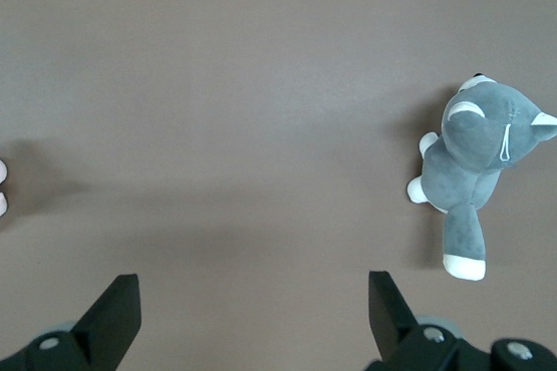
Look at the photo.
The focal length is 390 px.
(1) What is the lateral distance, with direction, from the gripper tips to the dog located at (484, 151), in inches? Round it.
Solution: 10 inches to the right
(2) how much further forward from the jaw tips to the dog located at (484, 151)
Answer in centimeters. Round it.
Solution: 32 centimeters
